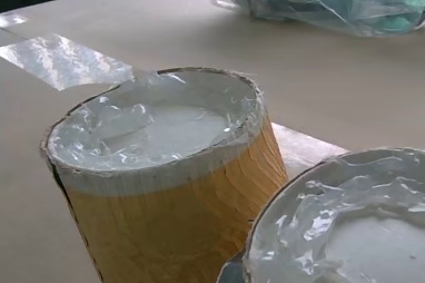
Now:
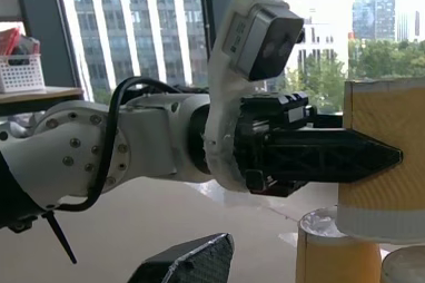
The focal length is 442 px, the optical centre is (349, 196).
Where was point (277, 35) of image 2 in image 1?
out of view
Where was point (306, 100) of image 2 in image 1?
out of view
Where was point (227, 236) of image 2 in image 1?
on the gripper
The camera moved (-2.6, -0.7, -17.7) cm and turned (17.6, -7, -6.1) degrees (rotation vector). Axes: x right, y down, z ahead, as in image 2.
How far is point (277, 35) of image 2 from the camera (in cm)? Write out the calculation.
Same point in image 1: out of view, so can't triangulate
Depth ≈ 25.8 cm
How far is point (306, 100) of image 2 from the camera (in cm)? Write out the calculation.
Same point in image 1: out of view, so can't triangulate
Depth ≈ 29.0 cm
